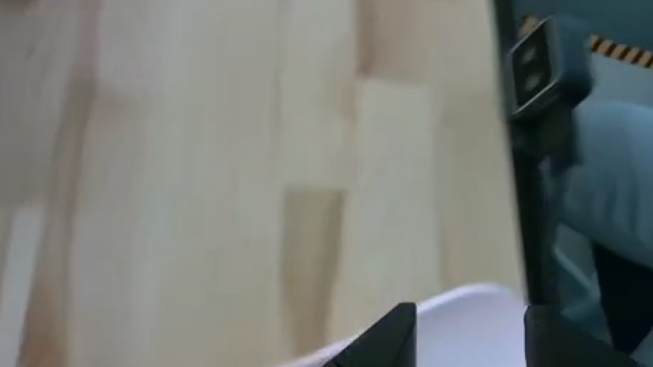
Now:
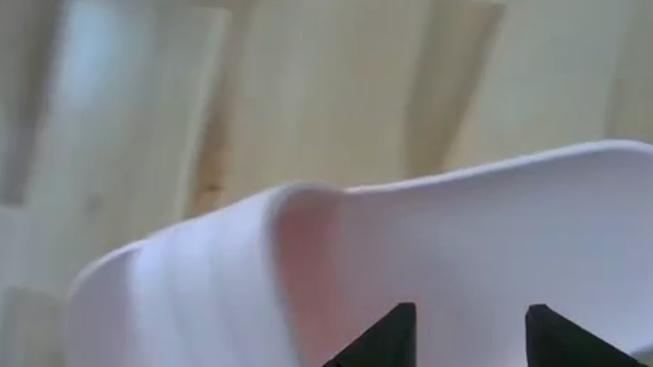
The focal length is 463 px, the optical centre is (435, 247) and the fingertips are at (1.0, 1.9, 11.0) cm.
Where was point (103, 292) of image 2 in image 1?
out of view
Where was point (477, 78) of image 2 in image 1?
[338, 256]
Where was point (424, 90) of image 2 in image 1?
[293, 272]
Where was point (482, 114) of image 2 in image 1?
[349, 287]
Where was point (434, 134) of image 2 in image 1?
[310, 311]
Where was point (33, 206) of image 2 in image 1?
out of view
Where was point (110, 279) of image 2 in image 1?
out of view
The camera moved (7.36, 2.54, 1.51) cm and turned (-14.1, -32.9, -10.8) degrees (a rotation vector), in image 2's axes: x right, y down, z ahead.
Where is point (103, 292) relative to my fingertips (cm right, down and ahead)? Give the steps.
In image 1: out of view, so can't triangulate
Depth ≈ 18.4 cm
Right of the camera ≈ -13.4 cm
Down from the camera ≈ 1.8 cm
Offset = (right, down, depth) - fingertips = (-13.4, 1.8, 18.4) - (1.0, 1.9, 11.0) = (-14.4, -0.1, 7.4) cm
Between the fingers? no
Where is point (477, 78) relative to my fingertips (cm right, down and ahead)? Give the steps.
In image 1: (338, 256)
Lens distortion: small
Corrected for the turn = (338, 256) rotated by (14.1, 32.9, 10.8) degrees = (626, 142)
Parallax in x = 626 - 477 = 149 px
Pixels from centre = 626 - 435 = 191 px
Depth = (focal length · move right - pixels from centre · move ahead) / parallax = (463 · 7.36 - 191 · 1.51) / 149 = (3407.68 - 288.41) / 149 = 3119.27 / 149 = 20.9 cm
Right of the camera = (x - centre x) · depth / focal length = (477 - 435) · 20.9 / 463 = 1.9 cm
Down from the camera = (y - centre y) · depth / focal length = (78 - 247) · 20.9 / 463 = -7.6 cm
Offset = (right, down, depth) - fingertips = (1.9, -7.6, 20.9) - (1.0, 1.9, 11.0) = (0.9, -9.5, 9.9) cm
Between the fingers? no
